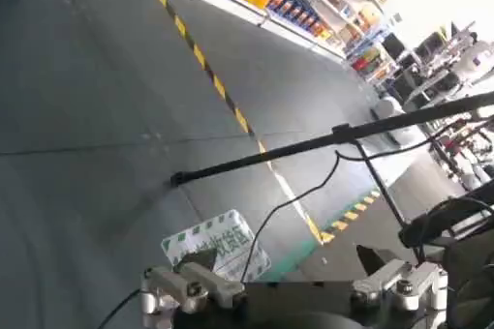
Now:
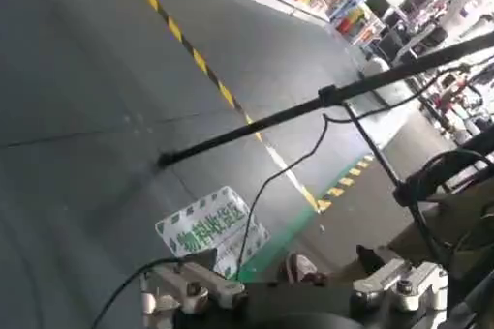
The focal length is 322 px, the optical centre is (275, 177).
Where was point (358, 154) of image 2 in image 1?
[365, 190]
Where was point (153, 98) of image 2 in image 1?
[172, 118]
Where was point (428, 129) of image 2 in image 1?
[436, 170]
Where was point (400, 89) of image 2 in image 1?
[411, 129]
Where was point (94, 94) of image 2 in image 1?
[117, 110]
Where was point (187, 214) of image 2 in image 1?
[193, 233]
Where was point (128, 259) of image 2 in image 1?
[131, 274]
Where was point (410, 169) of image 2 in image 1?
[416, 210]
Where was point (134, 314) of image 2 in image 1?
[134, 326]
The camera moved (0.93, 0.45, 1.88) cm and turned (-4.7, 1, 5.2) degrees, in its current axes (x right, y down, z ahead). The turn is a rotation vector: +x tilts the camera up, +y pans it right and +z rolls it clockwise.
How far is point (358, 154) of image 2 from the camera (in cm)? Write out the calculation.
Match in image 1: (365, 190)
Lens distortion: small
With the camera's turn undone = (365, 190) rotated by (4.7, -1, -5.2) degrees = (359, 156)
Parallax in y = 156 - 154 = 2 px, too small to triangulate
Depth ~ 204.7 cm
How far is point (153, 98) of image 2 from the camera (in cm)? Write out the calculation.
Match in image 1: (172, 118)
Lens distortion: small
With the camera's turn undone = (172, 118) rotated by (4.7, -1, -5.2) degrees = (158, 100)
Parallax in x = 158 - 153 = 5 px, too small to triangulate
Depth ~ 101.2 cm
